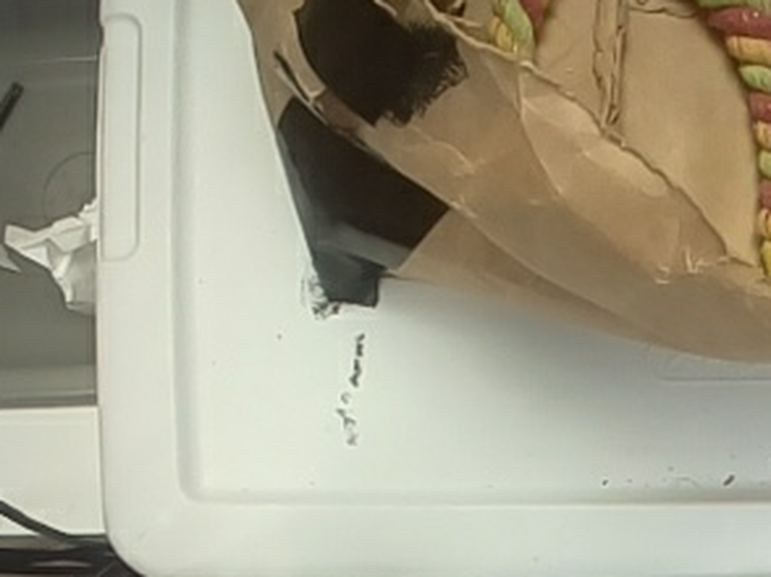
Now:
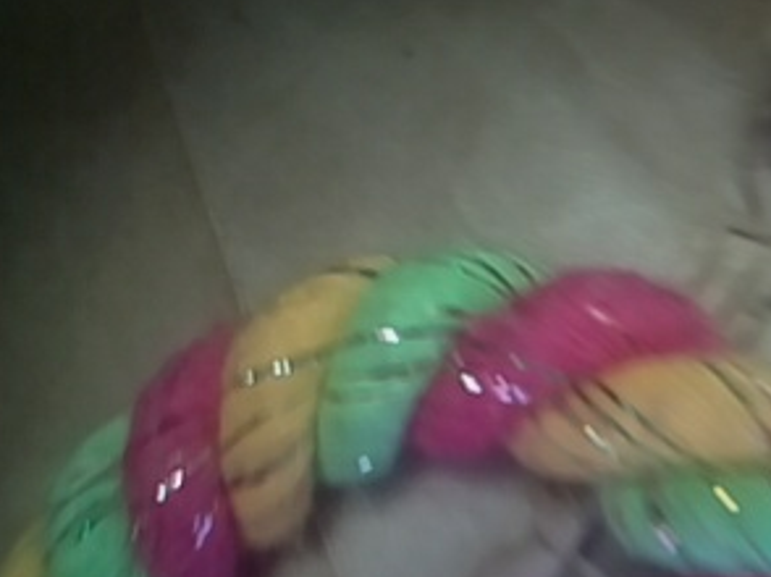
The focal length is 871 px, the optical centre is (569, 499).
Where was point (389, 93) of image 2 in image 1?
out of view
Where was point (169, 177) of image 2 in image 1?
out of view
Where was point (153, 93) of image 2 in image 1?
out of view
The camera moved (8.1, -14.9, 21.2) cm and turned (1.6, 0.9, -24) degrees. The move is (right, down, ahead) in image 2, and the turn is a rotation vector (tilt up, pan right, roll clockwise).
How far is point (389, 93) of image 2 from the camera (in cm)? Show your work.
In image 1: out of view, so can't triangulate
Depth: about 8.4 cm
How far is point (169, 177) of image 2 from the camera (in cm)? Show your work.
In image 1: out of view, so can't triangulate
Depth: about 8.4 cm
